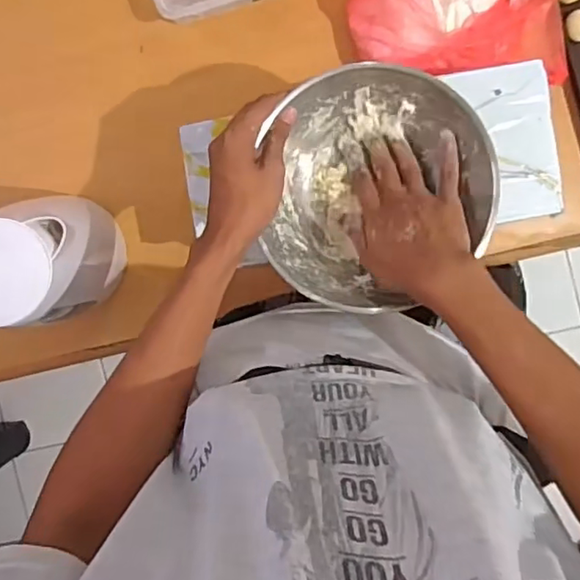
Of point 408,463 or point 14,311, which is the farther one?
point 14,311

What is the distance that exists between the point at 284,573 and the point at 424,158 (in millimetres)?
425

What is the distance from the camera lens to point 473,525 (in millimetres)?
298

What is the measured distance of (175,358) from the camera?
44.3 centimetres

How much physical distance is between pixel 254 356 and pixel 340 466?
15.7 centimetres

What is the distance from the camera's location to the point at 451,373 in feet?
1.750

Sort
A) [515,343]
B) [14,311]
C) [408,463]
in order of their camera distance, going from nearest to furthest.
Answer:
[408,463]
[515,343]
[14,311]

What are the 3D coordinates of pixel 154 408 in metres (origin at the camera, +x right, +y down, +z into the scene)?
(-0.102, 0.086, 0.436)

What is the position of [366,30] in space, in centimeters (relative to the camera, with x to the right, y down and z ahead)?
(8.9, -30.8, 67.1)

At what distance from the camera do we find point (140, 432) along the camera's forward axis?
428 mm

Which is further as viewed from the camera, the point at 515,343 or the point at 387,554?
the point at 515,343

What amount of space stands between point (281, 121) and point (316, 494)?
31.5 cm

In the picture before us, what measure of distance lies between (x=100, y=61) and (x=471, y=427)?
0.614 metres

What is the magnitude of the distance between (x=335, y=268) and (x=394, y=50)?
27.3 centimetres

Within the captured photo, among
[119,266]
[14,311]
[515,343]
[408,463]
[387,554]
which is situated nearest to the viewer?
[387,554]

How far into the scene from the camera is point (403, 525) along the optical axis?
1.053ft

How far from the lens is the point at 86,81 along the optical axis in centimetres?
71.8

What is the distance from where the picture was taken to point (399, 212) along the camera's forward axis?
0.536m

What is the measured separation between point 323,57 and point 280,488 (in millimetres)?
573

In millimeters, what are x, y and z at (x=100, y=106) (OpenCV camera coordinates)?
(-250, -241, 721)

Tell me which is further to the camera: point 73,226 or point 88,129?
point 88,129

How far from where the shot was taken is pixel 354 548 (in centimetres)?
30.6

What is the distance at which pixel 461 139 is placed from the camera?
0.548 meters
